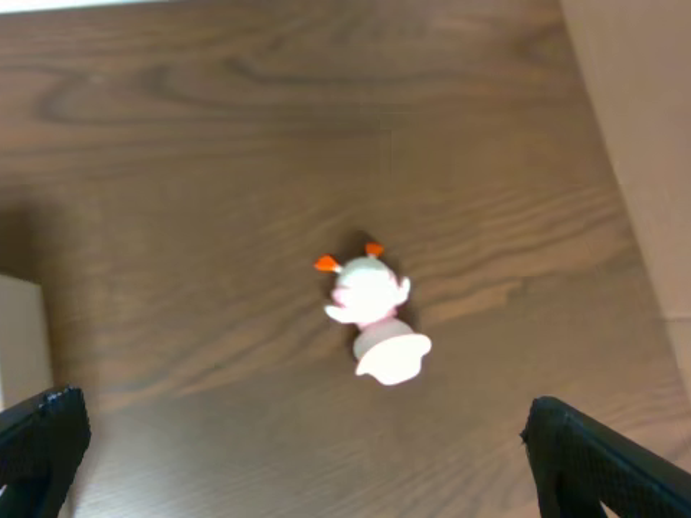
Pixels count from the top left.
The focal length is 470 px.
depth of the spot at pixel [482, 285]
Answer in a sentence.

In camera coordinates, the spot at pixel [482, 285] has a depth of 18.4in.

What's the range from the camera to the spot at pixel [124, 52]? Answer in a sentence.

The spot at pixel [124, 52] sits 15.6in from the camera.

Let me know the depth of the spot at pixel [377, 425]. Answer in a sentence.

Relative to the camera, the spot at pixel [377, 425] sits at a depth of 16.4in.

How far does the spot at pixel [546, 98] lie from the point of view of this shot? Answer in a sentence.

Seen from the camera, the spot at pixel [546, 98] lies at a depth of 20.7in.

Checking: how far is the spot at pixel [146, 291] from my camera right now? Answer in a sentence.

From the viewpoint of this photo, the spot at pixel [146, 291] is 14.7in away.

